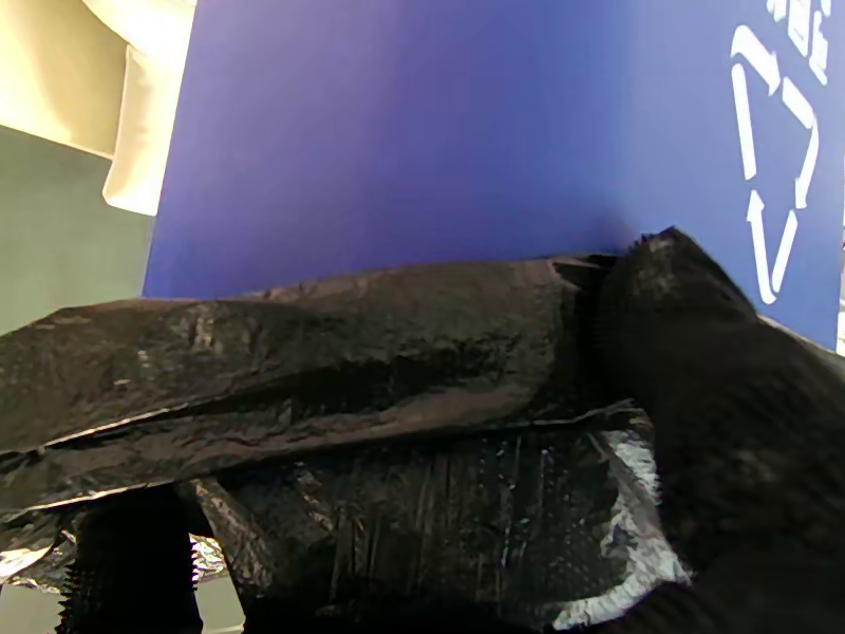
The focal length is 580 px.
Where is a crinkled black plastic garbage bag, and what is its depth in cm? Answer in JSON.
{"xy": [414, 463], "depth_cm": 8.9}
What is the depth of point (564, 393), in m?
0.086
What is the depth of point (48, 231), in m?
0.502
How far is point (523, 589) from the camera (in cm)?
8.9
